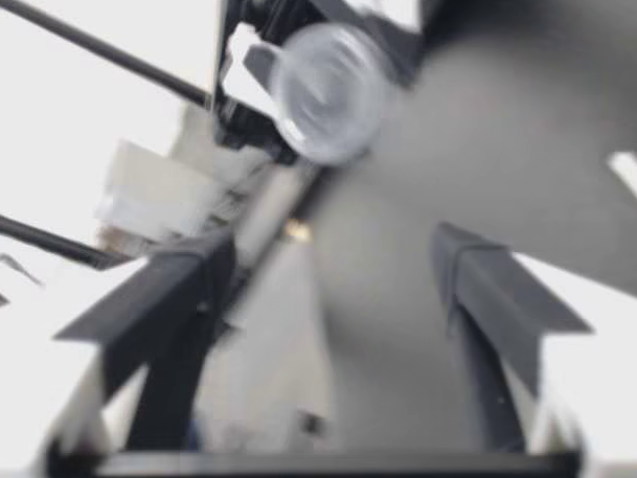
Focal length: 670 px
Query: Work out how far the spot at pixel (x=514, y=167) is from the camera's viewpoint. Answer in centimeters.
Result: Roughly 48.3 cm.
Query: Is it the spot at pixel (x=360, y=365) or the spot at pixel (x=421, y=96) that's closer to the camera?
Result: The spot at pixel (x=360, y=365).
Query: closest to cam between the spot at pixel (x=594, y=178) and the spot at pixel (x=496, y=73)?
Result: The spot at pixel (x=594, y=178).
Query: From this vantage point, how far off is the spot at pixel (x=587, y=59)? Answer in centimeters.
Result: Roughly 45.6 cm.
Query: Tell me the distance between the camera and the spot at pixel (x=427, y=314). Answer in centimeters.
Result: Roughly 51.0 cm.
